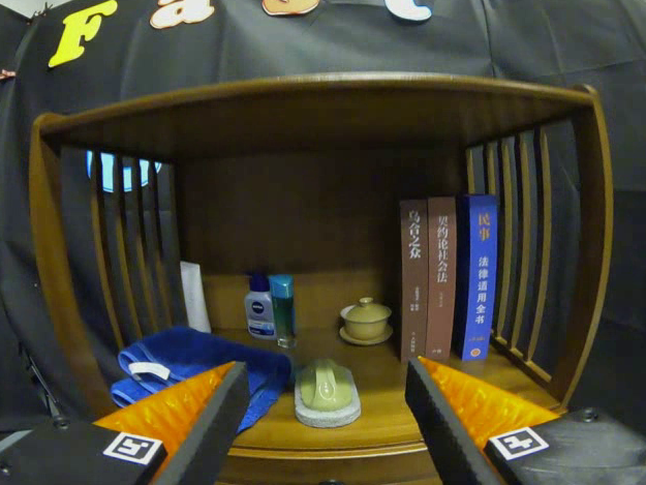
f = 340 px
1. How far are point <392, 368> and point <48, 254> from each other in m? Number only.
0.456
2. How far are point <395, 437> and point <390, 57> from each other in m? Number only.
1.069
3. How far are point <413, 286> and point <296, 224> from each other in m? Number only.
0.253
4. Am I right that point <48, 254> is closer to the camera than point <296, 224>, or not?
yes
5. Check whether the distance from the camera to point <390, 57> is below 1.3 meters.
yes
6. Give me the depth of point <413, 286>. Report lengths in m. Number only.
0.434
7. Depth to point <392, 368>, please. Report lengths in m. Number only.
0.443
